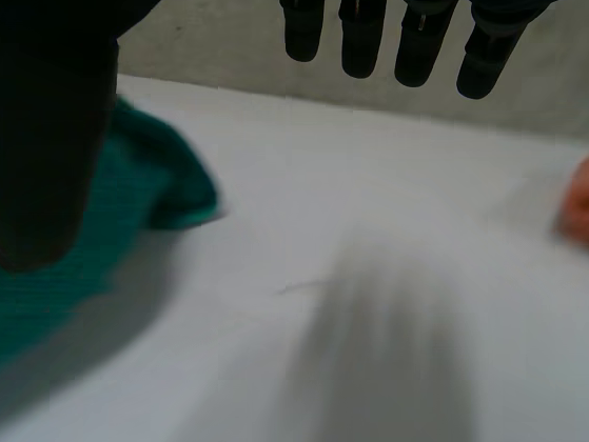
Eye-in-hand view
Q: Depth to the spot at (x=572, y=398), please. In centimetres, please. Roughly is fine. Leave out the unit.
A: 22
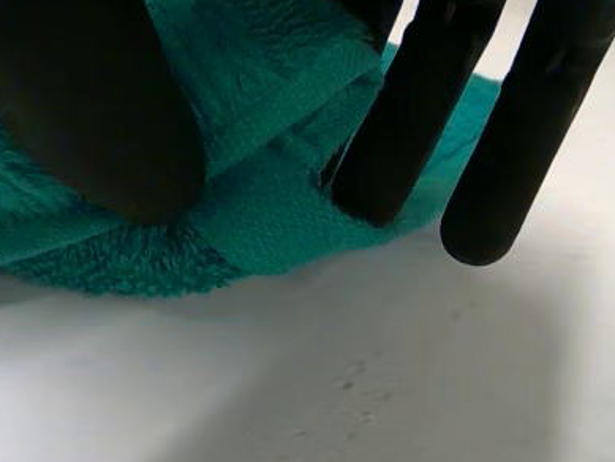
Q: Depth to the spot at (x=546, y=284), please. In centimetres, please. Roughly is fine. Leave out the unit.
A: 17
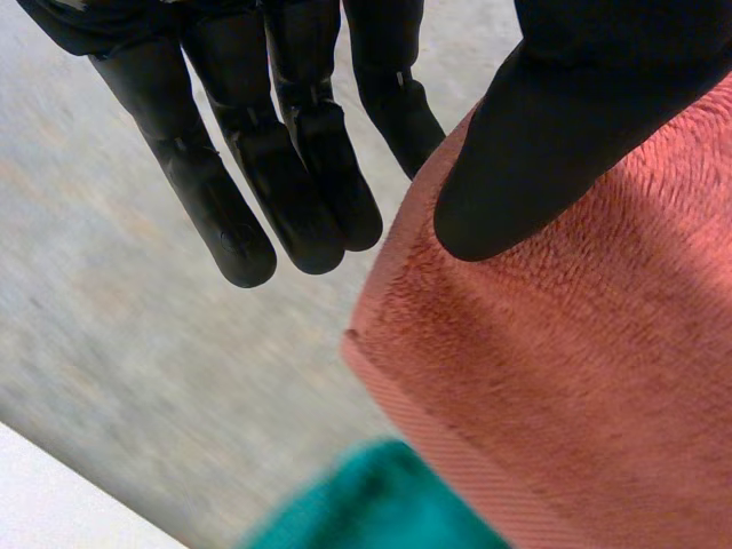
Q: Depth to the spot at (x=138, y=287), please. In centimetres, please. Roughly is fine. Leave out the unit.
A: 54
